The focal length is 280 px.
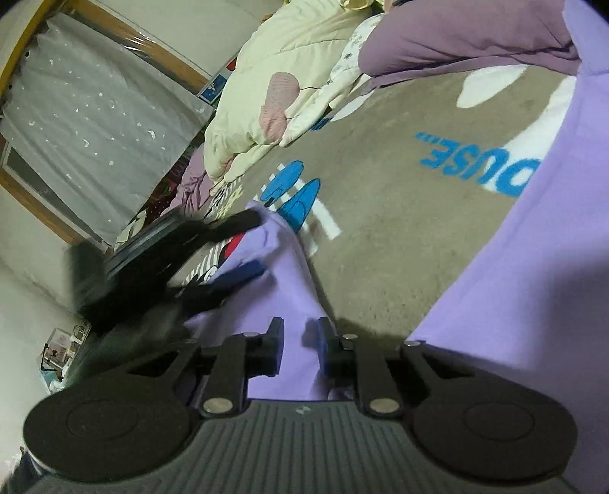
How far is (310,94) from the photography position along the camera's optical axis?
0.503 meters

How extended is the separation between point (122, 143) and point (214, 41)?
795 millimetres

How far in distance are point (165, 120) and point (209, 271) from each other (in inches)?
51.00

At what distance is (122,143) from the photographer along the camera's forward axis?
1.337 m

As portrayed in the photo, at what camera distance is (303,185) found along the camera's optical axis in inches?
12.69

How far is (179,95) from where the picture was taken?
128.7 centimetres

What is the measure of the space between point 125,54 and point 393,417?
6.188 ft

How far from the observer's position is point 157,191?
1554 millimetres

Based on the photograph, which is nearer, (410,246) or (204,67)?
(410,246)

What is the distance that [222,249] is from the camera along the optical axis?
450 mm

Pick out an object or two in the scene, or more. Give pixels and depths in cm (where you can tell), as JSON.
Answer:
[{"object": "grey-brown blanket", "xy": [381, 213], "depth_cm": 18.5}, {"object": "lilac garment", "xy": [533, 266]}]

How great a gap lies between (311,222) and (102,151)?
1.719 meters

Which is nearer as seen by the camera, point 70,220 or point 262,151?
point 262,151

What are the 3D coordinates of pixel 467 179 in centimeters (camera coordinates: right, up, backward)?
(9.5, 4.4, -13.8)

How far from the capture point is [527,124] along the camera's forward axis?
4.49 inches

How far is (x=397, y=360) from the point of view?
0.268ft

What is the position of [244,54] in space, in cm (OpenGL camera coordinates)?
(-16.3, 58.9, -66.4)
